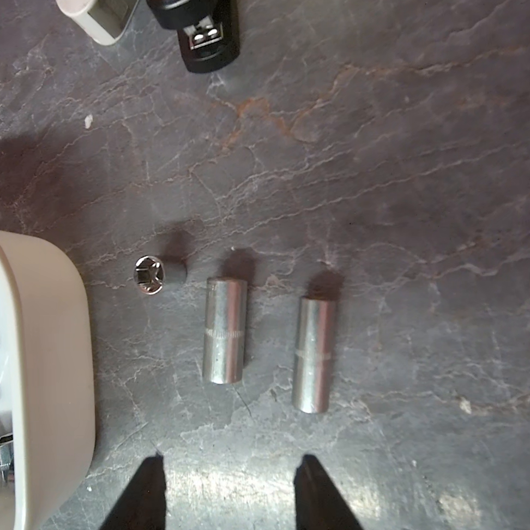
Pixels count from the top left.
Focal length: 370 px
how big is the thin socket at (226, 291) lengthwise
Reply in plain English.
Taking its longest dimension, the thin socket at (226, 291) measures about 4.7 cm.
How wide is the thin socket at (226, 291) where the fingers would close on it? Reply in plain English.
Measured across, the thin socket at (226, 291) comes to 1.9 cm.
